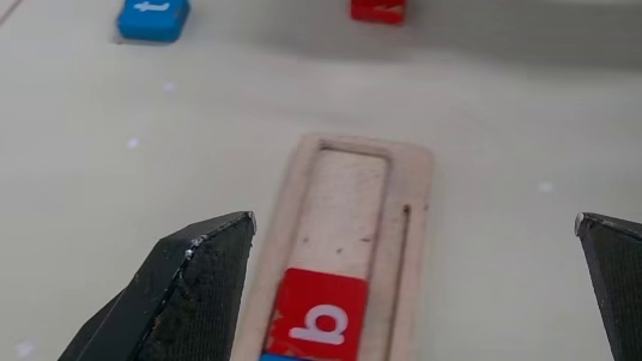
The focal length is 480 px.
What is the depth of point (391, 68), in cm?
24.0
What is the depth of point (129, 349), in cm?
5.8
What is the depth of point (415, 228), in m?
0.189
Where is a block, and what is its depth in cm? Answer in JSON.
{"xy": [316, 325], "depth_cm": 16.1}
